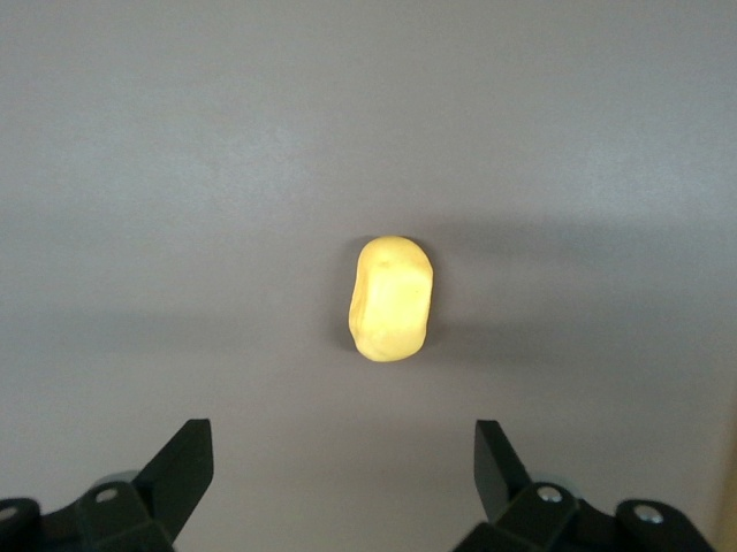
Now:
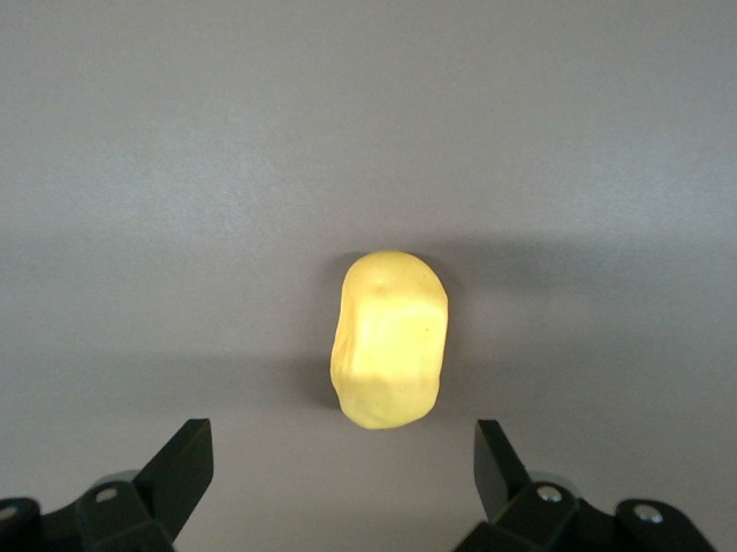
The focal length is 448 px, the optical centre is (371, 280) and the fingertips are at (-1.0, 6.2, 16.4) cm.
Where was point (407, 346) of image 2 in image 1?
[404, 302]
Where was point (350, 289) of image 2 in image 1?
[364, 263]
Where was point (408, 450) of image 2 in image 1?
[405, 377]
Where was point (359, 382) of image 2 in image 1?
[369, 328]
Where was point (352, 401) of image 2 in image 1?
[364, 342]
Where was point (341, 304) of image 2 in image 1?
[357, 273]
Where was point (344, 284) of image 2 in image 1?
[359, 259]
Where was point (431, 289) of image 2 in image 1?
[420, 264]
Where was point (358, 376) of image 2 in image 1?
[368, 324]
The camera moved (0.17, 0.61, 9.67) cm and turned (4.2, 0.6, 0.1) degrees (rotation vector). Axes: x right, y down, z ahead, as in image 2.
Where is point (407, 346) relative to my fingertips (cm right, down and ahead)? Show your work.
Same point in image 1: (404, 302)
Lens distortion: small, but the point shifts too little to triangulate reliably
Estimated depth ≈ 20.8 cm
Right of the camera = (x - centre x) · depth / focal length = (407 - 371) · 20.8 / 448 = 1.7 cm
Down from the camera = (y - centre y) · depth / focal length = (346 - 280) · 20.8 / 448 = 3.1 cm
Offset = (right, down, depth) - fingertips = (1.7, 3.1, 20.8) - (-1.0, 6.2, 16.4) = (2.7, -3.1, 4.4) cm
Is that point where the fingertips would close? no
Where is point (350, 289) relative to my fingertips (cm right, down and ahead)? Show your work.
Same point in image 1: (364, 263)
Lens distortion: small
Without the rotation = (364, 263) rotated by (-4.2, -0.6, -0.1) degrees = (359, 296)
Parallax in x = 359 - 350 = 9 px, too small to triangulate
Estimated depth ≈ 21.8 cm
Right of the camera = (x - centre x) · depth / focal length = (350 - 371) · 21.8 / 448 = -1.0 cm
Down from the camera = (y - centre y) · depth / focal length = (289 - 280) · 21.8 / 448 = 0.4 cm
Offset = (right, down, depth) - fingertips = (-1.0, 0.4, 21.8) - (-1.0, 6.2, 16.4) = (0.0, -5.8, 5.4) cm
Is that point where the fingertips would close? no
